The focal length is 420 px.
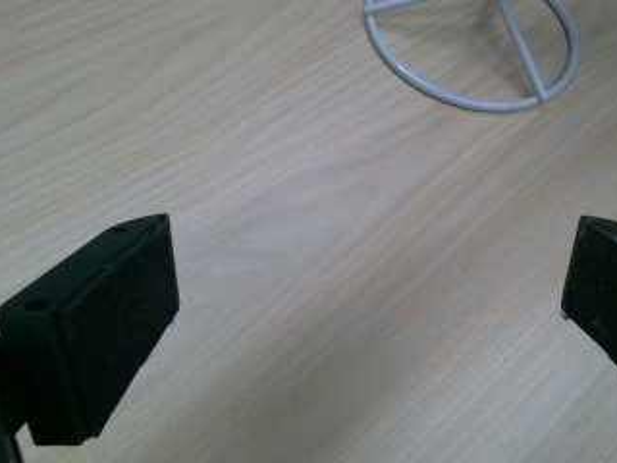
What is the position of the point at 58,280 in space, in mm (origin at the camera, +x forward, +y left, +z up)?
(72, 41, -8)

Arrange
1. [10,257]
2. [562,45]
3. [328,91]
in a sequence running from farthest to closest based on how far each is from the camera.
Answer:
[562,45] → [328,91] → [10,257]

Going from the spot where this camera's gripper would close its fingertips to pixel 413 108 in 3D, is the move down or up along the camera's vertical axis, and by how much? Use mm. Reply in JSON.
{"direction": "up", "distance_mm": 70}

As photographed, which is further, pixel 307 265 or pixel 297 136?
pixel 297 136

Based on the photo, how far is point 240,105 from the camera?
223 mm

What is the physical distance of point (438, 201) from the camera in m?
0.205

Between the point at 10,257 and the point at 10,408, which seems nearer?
the point at 10,408

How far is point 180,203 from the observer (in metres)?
0.199

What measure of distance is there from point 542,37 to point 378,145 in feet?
0.473

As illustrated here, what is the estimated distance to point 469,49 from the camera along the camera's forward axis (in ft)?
0.816

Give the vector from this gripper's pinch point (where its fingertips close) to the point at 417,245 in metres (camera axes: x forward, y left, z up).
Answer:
(0.085, -0.033, -0.005)

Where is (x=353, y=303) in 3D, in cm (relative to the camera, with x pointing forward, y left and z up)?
(18.3, -2.0, -3.2)

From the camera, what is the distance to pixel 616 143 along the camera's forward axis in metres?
0.225

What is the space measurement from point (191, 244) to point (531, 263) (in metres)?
0.159

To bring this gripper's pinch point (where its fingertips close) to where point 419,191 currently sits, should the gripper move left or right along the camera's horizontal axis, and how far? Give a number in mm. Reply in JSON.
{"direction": "right", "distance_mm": 37}

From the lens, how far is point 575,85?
0.792 feet

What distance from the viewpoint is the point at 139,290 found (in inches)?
3.33

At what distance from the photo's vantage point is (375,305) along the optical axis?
0.183 m

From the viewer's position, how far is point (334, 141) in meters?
0.217

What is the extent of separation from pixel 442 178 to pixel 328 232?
6.7 centimetres

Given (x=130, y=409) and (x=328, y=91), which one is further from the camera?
(x=328, y=91)

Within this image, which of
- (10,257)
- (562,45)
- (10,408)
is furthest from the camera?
(562,45)

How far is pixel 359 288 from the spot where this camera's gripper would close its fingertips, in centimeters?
7.9

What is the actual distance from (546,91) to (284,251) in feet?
0.605

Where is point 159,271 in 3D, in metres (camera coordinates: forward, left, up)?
(0.093, 0.032, -0.009)

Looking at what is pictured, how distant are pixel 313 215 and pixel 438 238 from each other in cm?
6.1
